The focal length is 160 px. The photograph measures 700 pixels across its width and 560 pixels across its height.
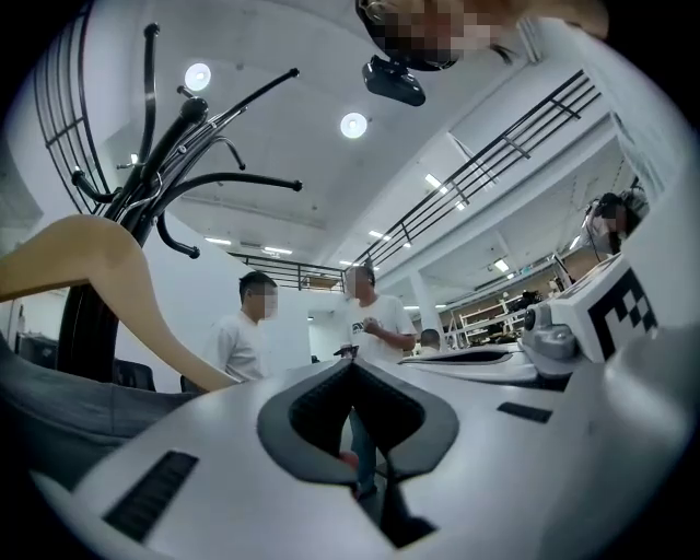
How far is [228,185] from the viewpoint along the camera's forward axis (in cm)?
366.9

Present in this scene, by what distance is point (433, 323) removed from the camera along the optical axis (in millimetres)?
2601

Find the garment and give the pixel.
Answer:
(66, 405)

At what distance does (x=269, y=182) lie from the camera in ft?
0.796

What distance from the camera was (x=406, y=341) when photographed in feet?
3.055

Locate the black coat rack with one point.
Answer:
(152, 152)
